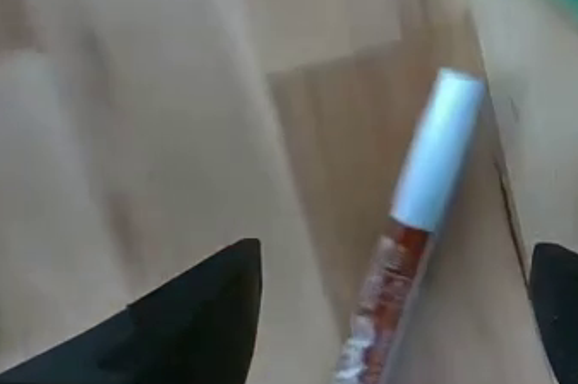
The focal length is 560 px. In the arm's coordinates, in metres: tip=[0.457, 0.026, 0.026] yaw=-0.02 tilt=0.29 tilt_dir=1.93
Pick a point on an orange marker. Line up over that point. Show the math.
Orange marker: at (446, 127)
Going straight down, the gripper lands at: (409, 268)
Error right in the image ≈ 0.007 m
Error up in the image ≈ 0.029 m
Image right, in the arm's axes = (cos(yaw), sin(yaw)) = (cos(-0.02), sin(-0.02)) = (1.000, -0.020)
Image up, in the arm's axes = (-sin(yaw), cos(yaw)) = (0.020, 1.000)
Move = error right × image right + error up × image up = 0.007 × (1.000, -0.020) + 0.029 × (0.020, 1.000) = (0.008, 0.029) m
New position = tip + move = (0.457, 0.026) + (0.008, 0.029) = (0.465, 0.055) m
Distance to move = √(0.008² + 0.029²) = 0.030 m
Already lined up (within 0.02 m)? 0.030 ≥ 0.02, so no
